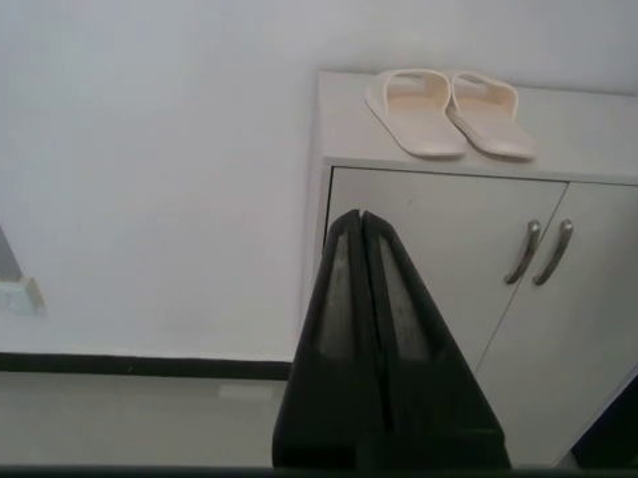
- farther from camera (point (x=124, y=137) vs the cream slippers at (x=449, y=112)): point (x=124, y=137)
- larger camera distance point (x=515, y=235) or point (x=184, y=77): point (x=184, y=77)
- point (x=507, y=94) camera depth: 17.7 in
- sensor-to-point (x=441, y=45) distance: 22.6 in
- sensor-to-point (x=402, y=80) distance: 17.3 in
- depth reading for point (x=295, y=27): 21.6 in
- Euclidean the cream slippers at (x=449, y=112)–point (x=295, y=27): 9.5 in
